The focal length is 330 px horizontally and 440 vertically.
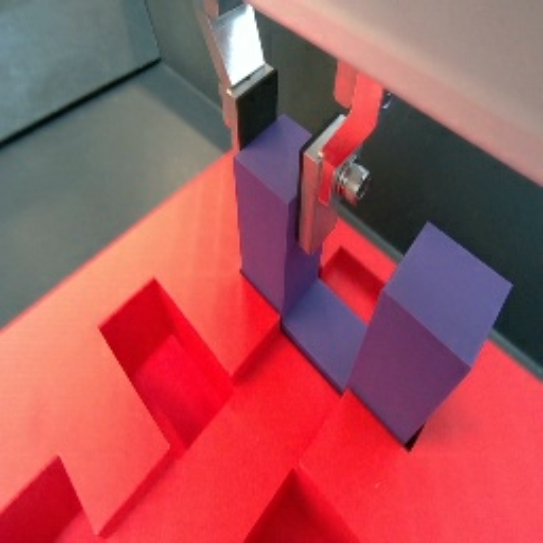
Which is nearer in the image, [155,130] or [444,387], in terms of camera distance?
[444,387]

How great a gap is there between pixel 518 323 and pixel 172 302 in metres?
0.22

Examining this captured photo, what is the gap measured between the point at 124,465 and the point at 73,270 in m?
0.16

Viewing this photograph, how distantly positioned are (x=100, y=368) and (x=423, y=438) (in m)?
0.15

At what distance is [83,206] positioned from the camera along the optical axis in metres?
0.28

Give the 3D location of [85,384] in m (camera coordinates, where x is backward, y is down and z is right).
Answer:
(-0.150, 0.039, -0.082)

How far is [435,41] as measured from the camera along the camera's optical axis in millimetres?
60

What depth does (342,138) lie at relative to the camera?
109 millimetres

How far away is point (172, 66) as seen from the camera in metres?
0.39

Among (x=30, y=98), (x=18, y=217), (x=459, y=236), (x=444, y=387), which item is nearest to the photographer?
(x=444, y=387)

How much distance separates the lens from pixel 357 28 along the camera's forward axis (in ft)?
0.23

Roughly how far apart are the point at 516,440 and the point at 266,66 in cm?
15.8

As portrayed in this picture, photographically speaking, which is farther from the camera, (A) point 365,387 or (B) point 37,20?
(B) point 37,20

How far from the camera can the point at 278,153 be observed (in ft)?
0.46

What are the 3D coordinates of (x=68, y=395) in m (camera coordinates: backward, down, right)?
(-0.148, 0.042, -0.088)

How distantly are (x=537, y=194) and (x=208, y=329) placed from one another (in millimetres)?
196

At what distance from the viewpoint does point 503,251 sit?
209 millimetres

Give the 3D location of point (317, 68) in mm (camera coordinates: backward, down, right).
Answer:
(-269, -124, 42)

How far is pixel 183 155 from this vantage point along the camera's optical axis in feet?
1.03

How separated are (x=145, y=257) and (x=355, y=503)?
0.14m

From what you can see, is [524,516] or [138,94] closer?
[524,516]

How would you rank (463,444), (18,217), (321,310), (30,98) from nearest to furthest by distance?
(463,444)
(321,310)
(18,217)
(30,98)

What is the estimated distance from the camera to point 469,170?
21.1cm
